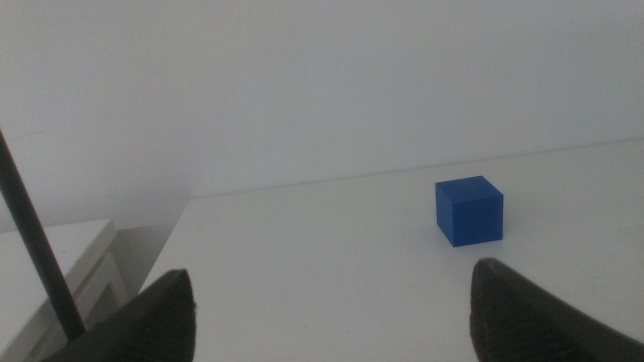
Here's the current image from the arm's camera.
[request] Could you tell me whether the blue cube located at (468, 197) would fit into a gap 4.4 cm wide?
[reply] no
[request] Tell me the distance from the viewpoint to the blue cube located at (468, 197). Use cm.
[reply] 43 cm
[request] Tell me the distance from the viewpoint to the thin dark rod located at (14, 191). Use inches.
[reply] 14 in
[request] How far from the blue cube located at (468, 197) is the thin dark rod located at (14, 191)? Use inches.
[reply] 15 in
